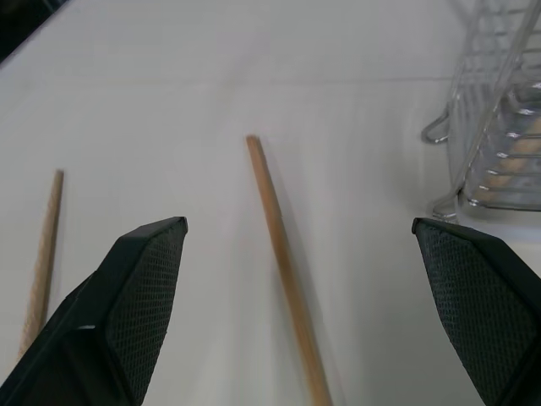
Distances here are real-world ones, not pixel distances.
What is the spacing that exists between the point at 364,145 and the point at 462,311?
0.157 m

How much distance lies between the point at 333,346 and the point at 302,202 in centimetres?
8.4

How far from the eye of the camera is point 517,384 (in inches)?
2.38

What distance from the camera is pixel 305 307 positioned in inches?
6.46

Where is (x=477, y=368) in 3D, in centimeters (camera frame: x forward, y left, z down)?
(7.2, -4.5, 3.6)

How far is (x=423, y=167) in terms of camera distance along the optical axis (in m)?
0.199

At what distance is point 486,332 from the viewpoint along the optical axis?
0.068 meters

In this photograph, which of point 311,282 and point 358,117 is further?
point 358,117

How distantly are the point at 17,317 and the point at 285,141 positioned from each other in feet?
0.636

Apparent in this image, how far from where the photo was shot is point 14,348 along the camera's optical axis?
174mm

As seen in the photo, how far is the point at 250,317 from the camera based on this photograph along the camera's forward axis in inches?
6.50

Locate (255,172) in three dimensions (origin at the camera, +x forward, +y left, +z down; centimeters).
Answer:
(22.0, 1.0, -2.1)

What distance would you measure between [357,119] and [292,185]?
0.072 metres

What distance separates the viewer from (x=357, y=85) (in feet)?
0.843

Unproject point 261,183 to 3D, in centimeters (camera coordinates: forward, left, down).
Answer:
(21.3, 0.6, -1.3)

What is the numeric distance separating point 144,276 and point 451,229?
74mm

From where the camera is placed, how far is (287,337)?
15.7 centimetres

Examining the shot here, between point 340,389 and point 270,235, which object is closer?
point 340,389

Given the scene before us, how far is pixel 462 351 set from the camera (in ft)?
0.253

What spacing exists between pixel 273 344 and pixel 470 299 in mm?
103
